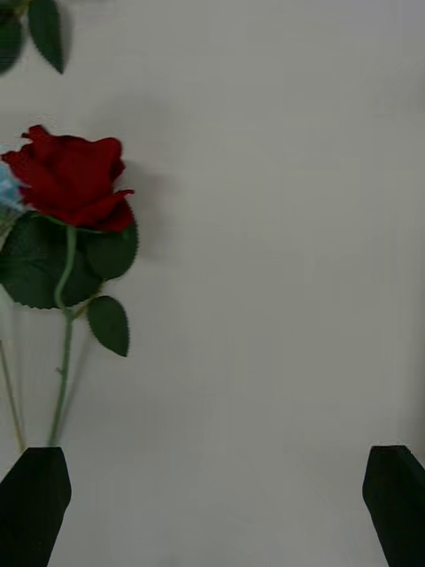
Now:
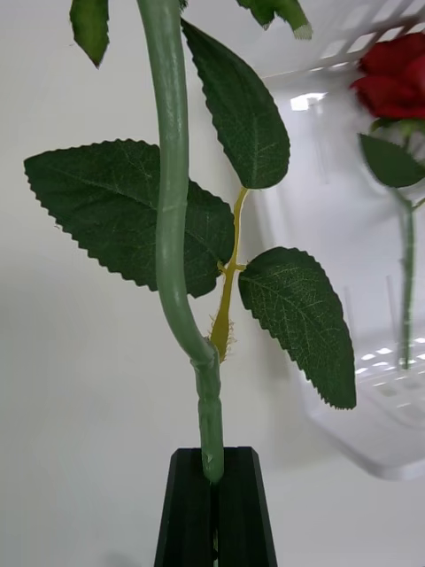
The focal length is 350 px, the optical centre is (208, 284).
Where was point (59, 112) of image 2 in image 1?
[253, 75]
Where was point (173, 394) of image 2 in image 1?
[283, 433]
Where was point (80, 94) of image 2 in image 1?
[284, 56]
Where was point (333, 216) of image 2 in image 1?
out of view
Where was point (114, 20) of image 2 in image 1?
out of view
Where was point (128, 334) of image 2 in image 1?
[253, 349]
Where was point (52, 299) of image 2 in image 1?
[183, 285]
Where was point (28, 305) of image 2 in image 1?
[157, 284]
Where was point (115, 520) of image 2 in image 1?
[176, 536]
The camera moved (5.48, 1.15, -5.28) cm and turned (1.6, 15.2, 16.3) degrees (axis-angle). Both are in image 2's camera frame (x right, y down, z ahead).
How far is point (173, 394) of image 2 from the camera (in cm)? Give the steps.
In image 1: (283, 433)
Lens distortion: small
Without the rotation = (283, 433) rotated by (-1.6, -15.2, -16.3) degrees = (230, 425)
Disparity in x = 230 - 173 = 57 px
Pixels from centre = 230 - 208 = 22 px
Depth = (focal length * move right - pixels from centre * move ahead) / disparity = (350 * 5.48 - 22 * (-5.28)) / 57 = (1918 - (-116.16)) / 57 = 2034.16 / 57 = 35.7 cm
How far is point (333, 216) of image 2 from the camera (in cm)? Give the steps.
In image 1: out of view, so can't triangulate
Depth: about 34.1 cm
